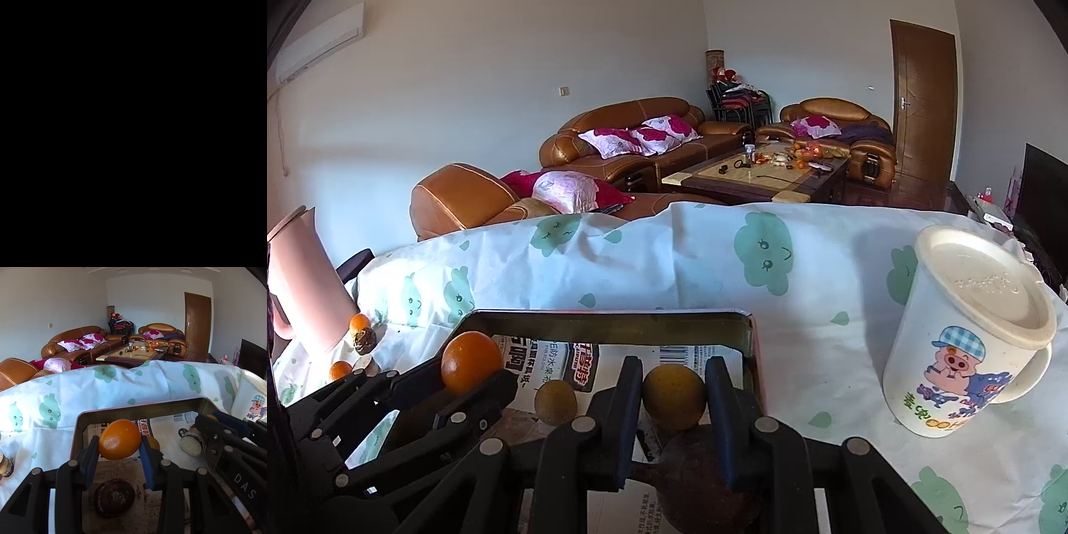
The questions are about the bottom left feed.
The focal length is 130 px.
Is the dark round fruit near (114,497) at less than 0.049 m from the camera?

No.

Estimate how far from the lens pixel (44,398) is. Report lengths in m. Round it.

Approx. 0.2 m.

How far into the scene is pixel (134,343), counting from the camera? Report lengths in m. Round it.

Approx. 2.1 m.

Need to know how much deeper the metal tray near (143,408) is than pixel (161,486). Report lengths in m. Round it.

Approx. 0.1 m.

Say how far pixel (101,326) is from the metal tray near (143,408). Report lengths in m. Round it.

Approx. 4.2 m.

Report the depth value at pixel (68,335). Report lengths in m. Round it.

Approx. 2.2 m.

